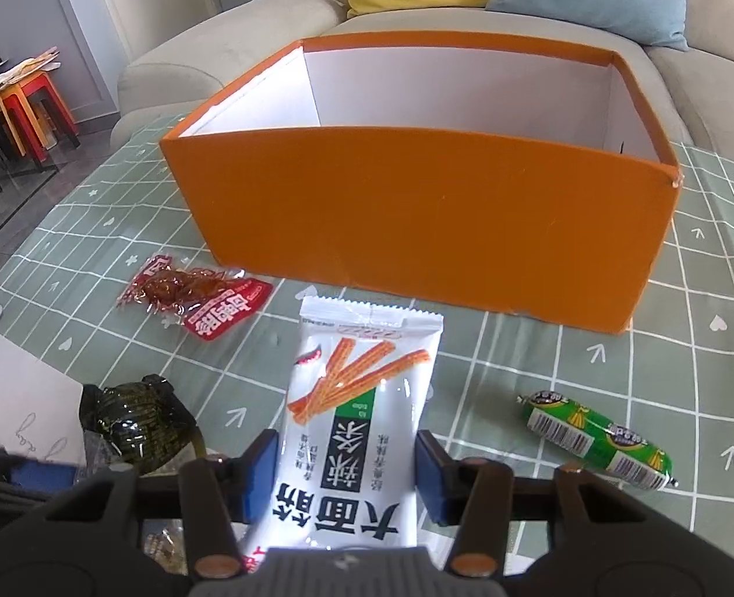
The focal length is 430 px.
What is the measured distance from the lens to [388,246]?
0.822ft

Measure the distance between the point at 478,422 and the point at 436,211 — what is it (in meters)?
0.110

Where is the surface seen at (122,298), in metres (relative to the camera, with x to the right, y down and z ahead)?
(-0.205, -0.004, 0.327)

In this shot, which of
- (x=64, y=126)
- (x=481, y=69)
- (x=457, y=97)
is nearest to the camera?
(x=481, y=69)

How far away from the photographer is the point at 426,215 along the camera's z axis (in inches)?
8.79

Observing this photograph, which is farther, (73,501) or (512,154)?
(512,154)

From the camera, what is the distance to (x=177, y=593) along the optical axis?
45 mm

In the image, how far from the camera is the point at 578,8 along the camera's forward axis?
0.672 meters

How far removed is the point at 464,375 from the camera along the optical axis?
9.27 inches

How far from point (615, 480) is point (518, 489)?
0.143 meters

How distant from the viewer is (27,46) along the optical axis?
163.6 cm

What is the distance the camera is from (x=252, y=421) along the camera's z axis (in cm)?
23.5

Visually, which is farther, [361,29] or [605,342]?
[361,29]

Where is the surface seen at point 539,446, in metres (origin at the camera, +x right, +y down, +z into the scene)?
(0.088, 0.073, 0.201)

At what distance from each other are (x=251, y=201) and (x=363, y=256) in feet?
0.252

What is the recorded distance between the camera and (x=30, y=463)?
0.515ft

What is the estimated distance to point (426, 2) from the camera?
0.854 m

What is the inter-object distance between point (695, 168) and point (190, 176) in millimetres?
471

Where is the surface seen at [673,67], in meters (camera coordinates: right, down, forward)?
(0.544, -0.424, 0.552)

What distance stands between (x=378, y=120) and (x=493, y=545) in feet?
1.375

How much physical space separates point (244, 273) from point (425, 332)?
0.637ft

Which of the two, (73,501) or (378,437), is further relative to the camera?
(378,437)

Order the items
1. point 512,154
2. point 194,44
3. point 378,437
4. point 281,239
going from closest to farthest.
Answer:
point 378,437, point 512,154, point 281,239, point 194,44
